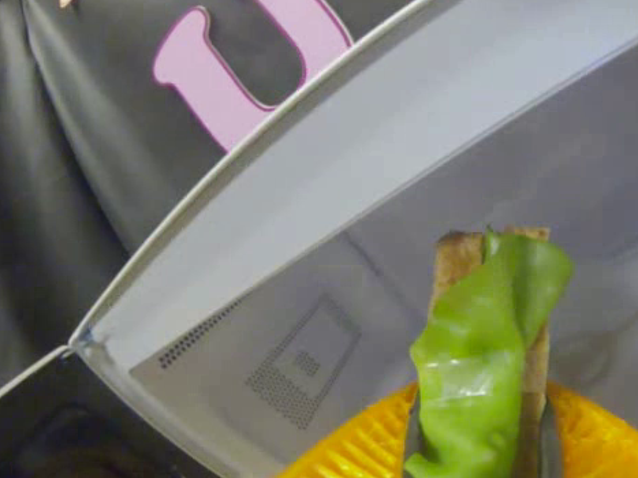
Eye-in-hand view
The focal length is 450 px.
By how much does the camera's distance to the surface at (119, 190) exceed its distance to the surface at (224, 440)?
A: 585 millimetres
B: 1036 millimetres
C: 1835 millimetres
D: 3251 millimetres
A
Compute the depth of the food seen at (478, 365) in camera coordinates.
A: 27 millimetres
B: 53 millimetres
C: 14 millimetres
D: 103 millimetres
D
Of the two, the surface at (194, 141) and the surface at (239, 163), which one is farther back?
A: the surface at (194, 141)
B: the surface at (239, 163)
A
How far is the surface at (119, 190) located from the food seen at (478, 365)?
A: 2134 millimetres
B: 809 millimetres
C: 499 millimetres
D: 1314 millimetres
B
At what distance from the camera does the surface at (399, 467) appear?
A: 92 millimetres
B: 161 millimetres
A
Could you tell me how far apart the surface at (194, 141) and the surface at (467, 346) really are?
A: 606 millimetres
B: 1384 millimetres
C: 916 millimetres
A
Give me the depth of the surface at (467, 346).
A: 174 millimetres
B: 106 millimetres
B
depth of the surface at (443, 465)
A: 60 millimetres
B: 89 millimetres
B
